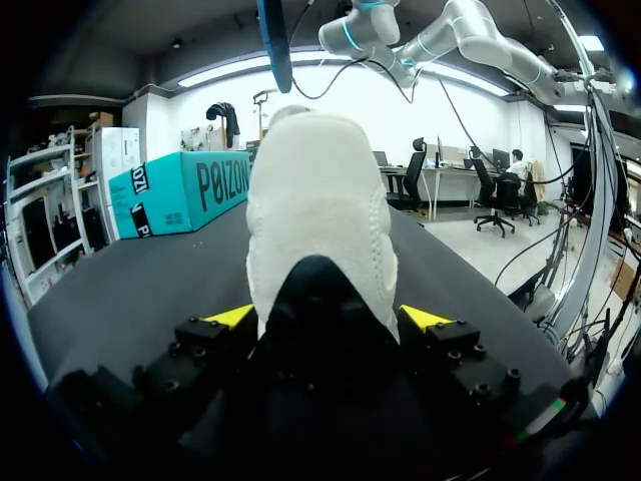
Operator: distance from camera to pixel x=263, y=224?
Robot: Estimated at 7.3 centimetres.
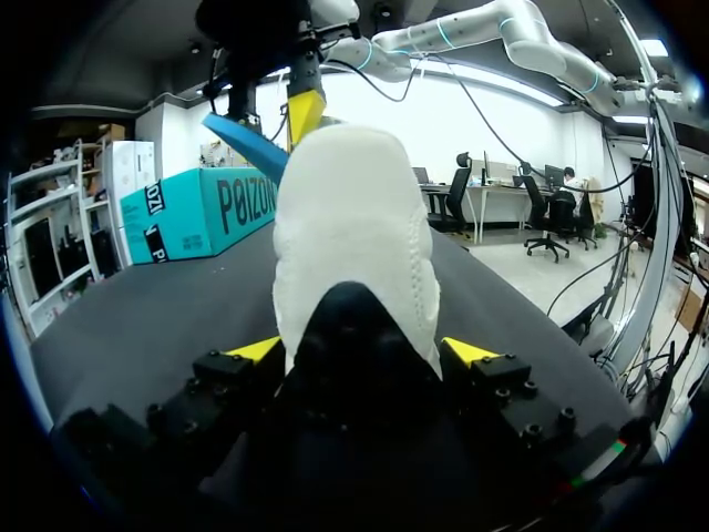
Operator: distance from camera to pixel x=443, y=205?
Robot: Estimated at 215.6 centimetres.
